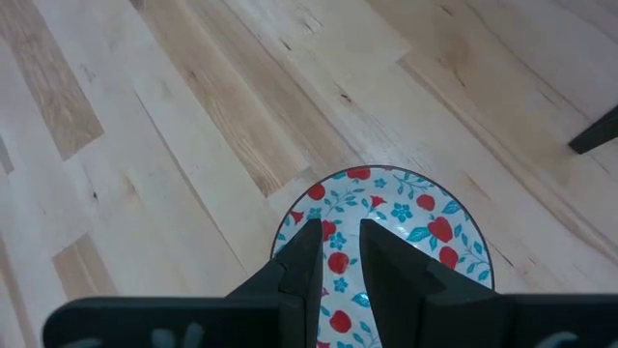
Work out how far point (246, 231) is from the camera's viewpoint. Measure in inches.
Roughly 9.6 in.
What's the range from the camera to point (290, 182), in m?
Its depth is about 0.249 m.
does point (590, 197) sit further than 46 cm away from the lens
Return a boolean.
false
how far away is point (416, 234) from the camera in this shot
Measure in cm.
Its depth is about 20.6 cm.
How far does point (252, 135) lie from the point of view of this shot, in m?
0.264 m from the camera.
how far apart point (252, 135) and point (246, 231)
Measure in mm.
Around 80 mm.
